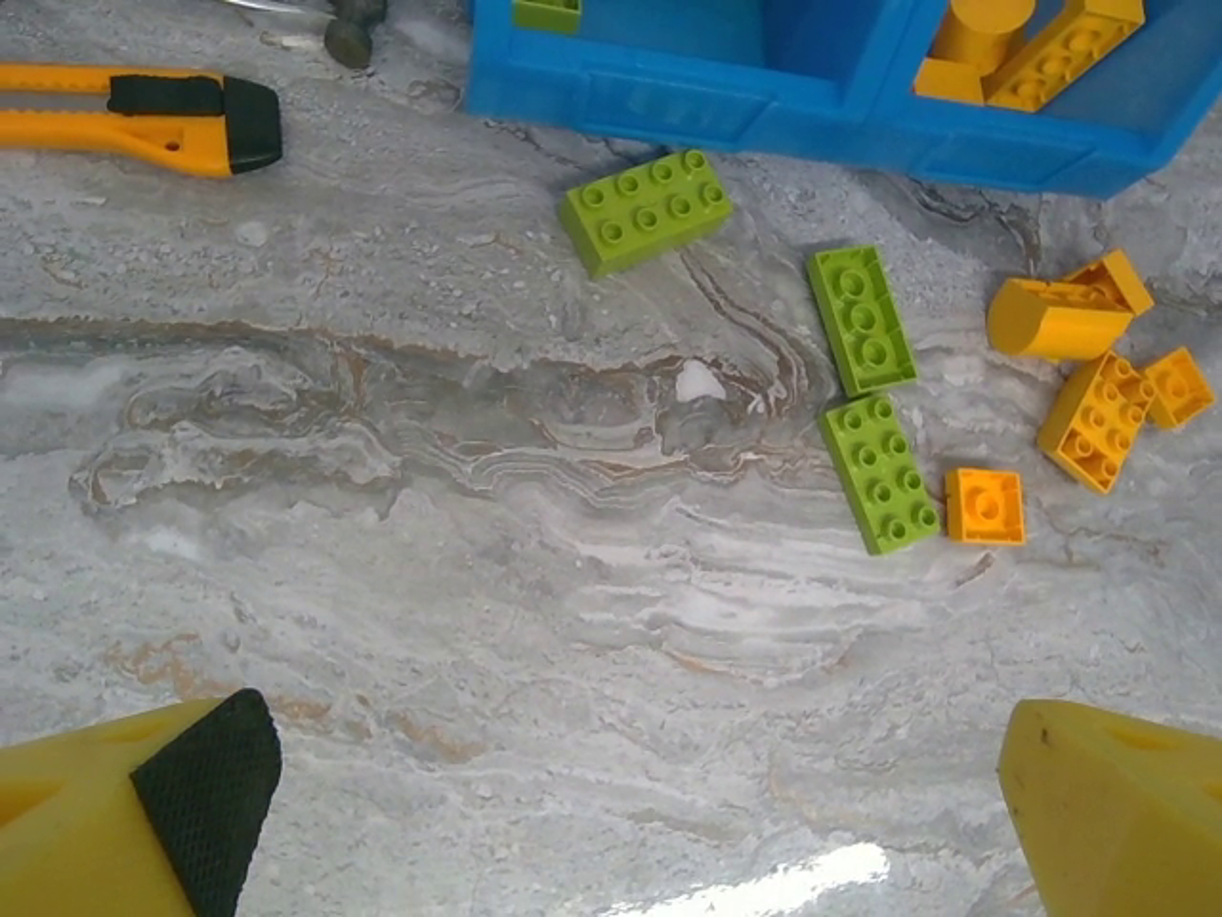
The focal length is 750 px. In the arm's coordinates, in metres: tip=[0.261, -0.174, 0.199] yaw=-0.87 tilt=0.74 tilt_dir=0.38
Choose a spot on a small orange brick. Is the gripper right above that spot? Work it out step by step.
Small orange brick: pixel (982, 497)
Going straight down, the gripper lands at: (488, 681)
Offset right in the image ≈ 0.209 m
Offset up in the image ≈ 0.075 m
Image right, in the arm's axes = (cos(yaw), sin(yaw)) = (cos(-0.87), sin(-0.87)) = (0.645, -0.764)
Image up, in the arm's axes = (-sin(yaw), cos(yaw)) = (0.764, 0.645)
Move = offset right · image right + offset up · image up = 0.209 · (0.645, -0.764) + 0.075 · (0.764, 0.645) = (0.192, -0.111) m
Target = tip + move = (0.261, -0.174) + (0.192, -0.111) = (0.453, -0.285) m
Length of the move = √(0.192² + (-0.111)²) = 0.222 m
Lined up (within 0.02 m)? 0.222 ≥ 0.02, so no
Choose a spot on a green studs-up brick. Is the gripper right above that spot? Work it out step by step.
Green studs-up brick: pixel (625, 218)
Going straight down, the gripper lands at: (488, 681)
Offset right in the image ≈ 0.043 m
Offset up in the image ≈ 0.175 m
Image right, in the arm's axes = (cos(yaw), sin(yaw)) = (cos(-0.87), sin(-0.87)) = (0.645, -0.764)
Image up, in the arm's axes = (-sin(yaw), cos(yaw)) = (0.764, 0.645)
Move = offset right · image right + offset up · image up = 0.043 · (0.645, -0.764) + 0.175 · (0.764, 0.645) = (0.161, 0.080) m
Target = tip + move = (0.261, -0.174) + (0.161, 0.080) = (0.422, -0.094) m
Length of the move = √(0.161² + 0.080²) = 0.180 m
Lined up (within 0.02 m)? 0.180 ≥ 0.02, so no
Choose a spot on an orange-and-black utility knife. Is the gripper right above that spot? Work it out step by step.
Orange-and-black utility knife: pixel (197, 123)
Going straight down, the gripper lands at: (488, 681)
Offset right in the image ≈ -0.114 m
Offset up in the image ≈ 0.192 m
Image right, in the arm's axes = (cos(yaw), sin(yaw)) = (cos(-0.87), sin(-0.87)) = (0.645, -0.764)
Image up, in the arm's axes = (-sin(yaw), cos(yaw)) = (0.764, 0.645)
Move = offset right · image right + offset up · image up = -0.114 · (0.645, -0.764) + 0.192 · (0.764, 0.645) = (0.073, 0.211) m
Target = tip + move = (0.261, -0.174) + (0.073, 0.211) = (0.334, 0.037) m
Length of the move = √(0.073² + 0.211²) = 0.223 m
Lined up (within 0.02 m)? 0.223 ≥ 0.02, so no
